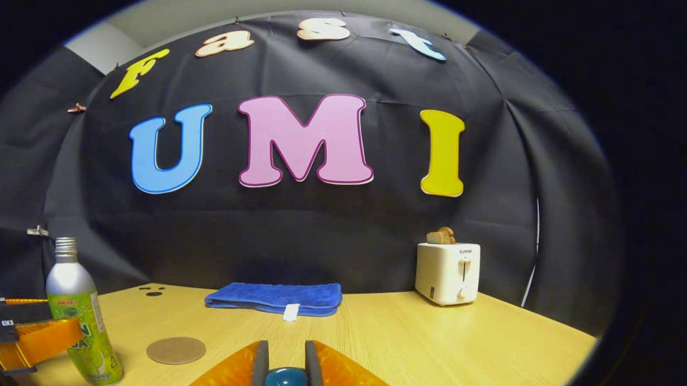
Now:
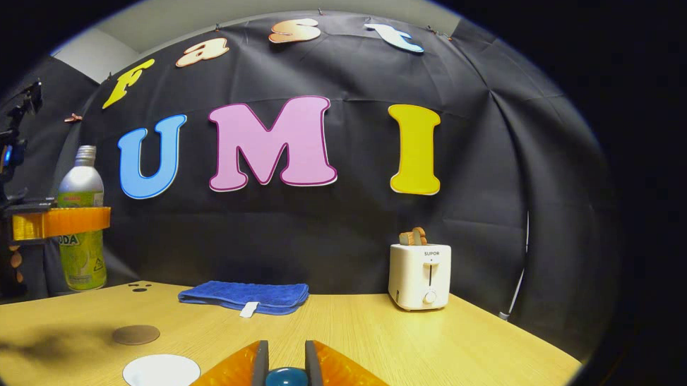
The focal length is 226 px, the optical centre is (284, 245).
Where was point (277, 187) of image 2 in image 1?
[311, 184]
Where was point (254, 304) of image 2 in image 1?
[295, 306]
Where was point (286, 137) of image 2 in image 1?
[323, 133]
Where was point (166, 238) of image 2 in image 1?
[184, 237]
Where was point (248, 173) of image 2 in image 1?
[283, 169]
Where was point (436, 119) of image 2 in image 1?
[462, 126]
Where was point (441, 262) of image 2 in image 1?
[473, 259]
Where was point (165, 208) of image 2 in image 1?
[185, 204]
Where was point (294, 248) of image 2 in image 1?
[328, 247]
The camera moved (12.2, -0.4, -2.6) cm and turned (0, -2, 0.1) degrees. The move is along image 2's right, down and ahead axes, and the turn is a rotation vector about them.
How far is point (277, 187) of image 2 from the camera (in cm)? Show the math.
Same point in image 1: (311, 184)
Lens distortion: too large to triangulate
Depth by eye ≈ 63.6 cm
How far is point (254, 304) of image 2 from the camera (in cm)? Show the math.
Same point in image 1: (295, 306)
Lens distortion: too large to triangulate
Depth by eye ≈ 56.1 cm
